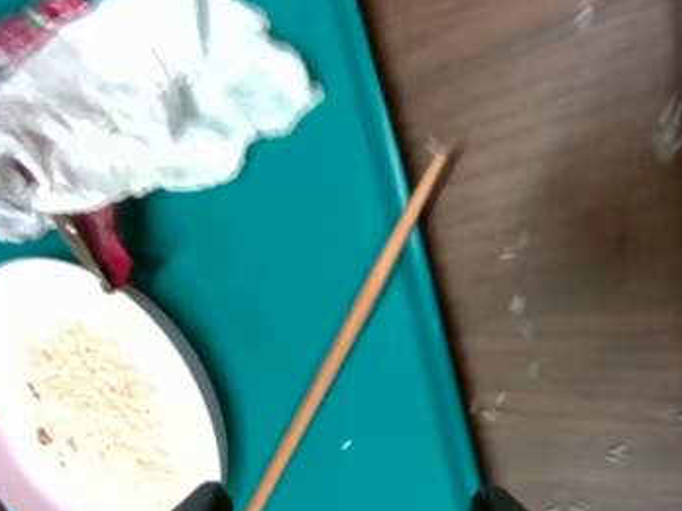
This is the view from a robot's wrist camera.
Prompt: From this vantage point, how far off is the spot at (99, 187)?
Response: around 28.2 cm

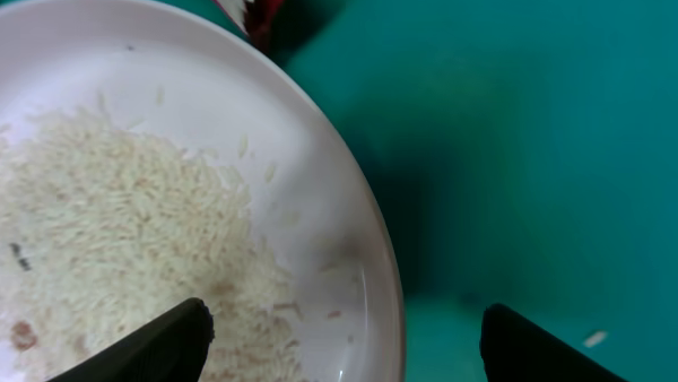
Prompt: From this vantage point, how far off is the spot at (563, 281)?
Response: around 10.7 cm

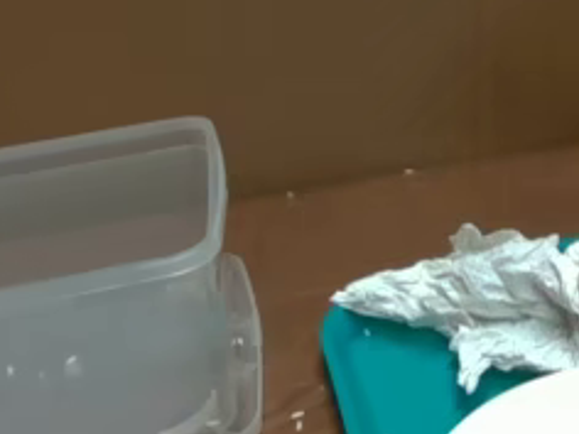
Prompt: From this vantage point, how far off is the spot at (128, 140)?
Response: around 45.1 cm

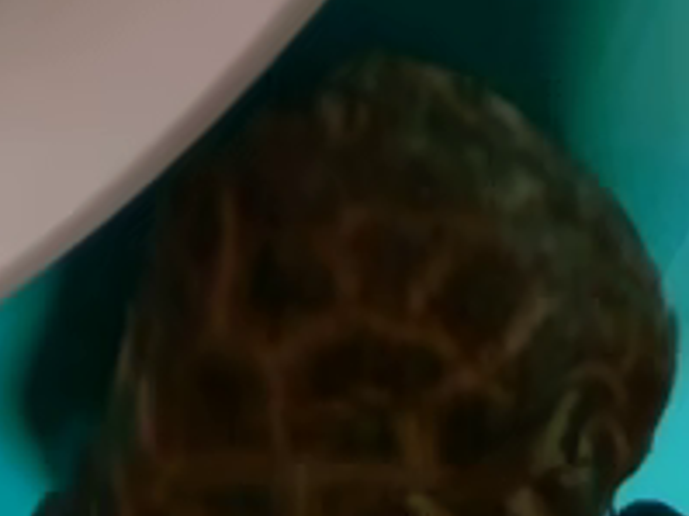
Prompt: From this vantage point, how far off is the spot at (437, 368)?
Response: around 6.3 cm

